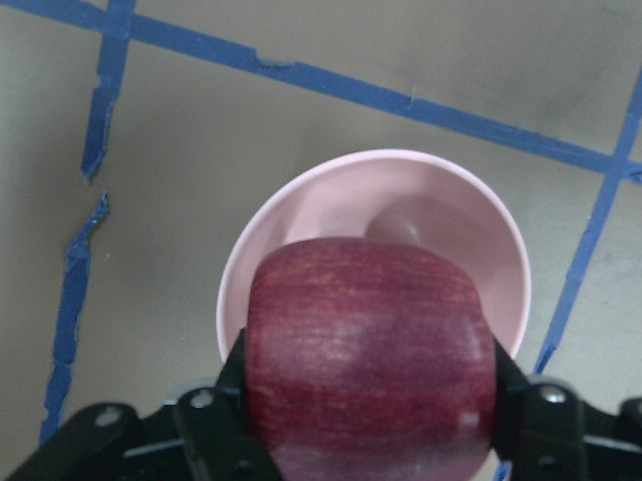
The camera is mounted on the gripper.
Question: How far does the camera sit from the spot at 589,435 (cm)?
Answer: 9.8

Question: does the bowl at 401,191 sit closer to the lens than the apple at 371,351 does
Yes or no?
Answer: No

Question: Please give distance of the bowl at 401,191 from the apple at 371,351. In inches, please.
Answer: 4.5

